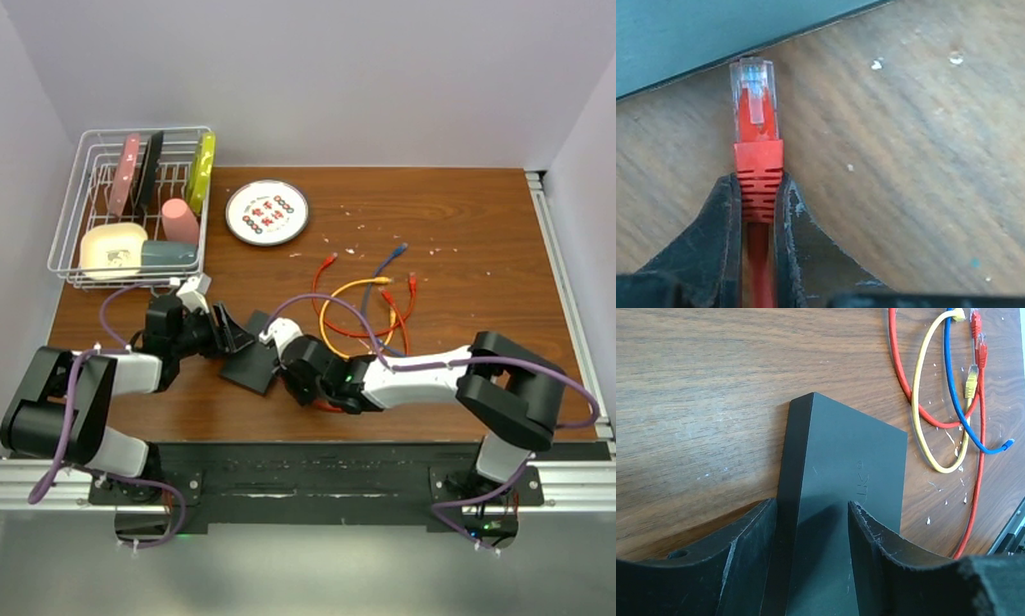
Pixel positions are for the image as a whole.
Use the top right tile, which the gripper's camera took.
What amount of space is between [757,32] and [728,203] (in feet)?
0.14

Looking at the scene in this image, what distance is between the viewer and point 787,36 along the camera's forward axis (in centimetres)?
12.5

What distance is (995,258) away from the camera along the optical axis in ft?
0.53

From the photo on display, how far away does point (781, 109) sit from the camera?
0.15 meters

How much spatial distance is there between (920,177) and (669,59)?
79 millimetres

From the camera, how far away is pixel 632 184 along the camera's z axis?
15.1cm

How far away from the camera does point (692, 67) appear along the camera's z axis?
121 mm

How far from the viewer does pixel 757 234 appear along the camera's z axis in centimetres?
13.8

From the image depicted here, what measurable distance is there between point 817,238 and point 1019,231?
8.1 cm

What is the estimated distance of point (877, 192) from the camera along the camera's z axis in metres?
0.15

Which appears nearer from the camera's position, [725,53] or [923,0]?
[725,53]

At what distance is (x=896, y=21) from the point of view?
147 mm

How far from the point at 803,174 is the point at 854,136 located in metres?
0.02

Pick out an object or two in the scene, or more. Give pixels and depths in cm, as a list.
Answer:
- plug (753,96): 13.3 cm
- bench (990,133): 15.3 cm

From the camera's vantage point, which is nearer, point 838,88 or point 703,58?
point 703,58

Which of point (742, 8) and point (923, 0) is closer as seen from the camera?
point (742, 8)

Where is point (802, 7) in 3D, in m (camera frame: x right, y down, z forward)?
(-0.004, -0.035, 0.121)

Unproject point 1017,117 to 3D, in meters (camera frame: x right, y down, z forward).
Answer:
(0.056, -0.010, 0.153)
